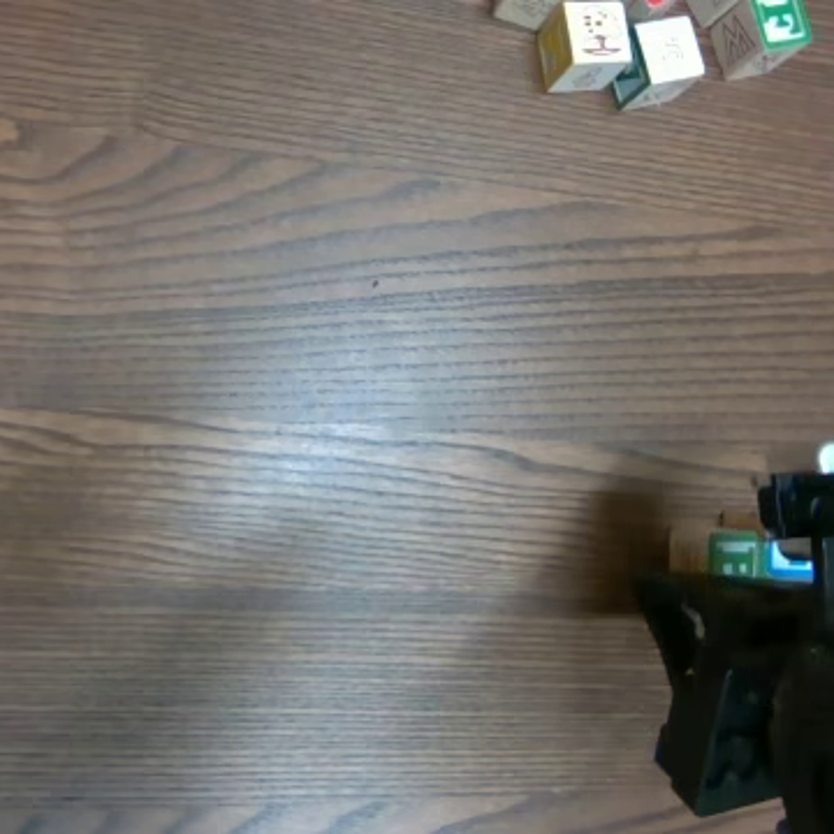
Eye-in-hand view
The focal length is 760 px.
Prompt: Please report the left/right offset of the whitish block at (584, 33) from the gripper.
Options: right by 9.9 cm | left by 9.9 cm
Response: right by 9.9 cm

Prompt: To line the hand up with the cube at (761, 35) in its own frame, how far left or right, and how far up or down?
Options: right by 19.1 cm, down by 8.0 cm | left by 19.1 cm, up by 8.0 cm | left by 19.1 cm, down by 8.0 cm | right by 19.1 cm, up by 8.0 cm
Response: right by 19.1 cm, up by 8.0 cm

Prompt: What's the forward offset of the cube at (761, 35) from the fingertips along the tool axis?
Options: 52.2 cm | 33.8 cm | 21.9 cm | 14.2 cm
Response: 33.8 cm

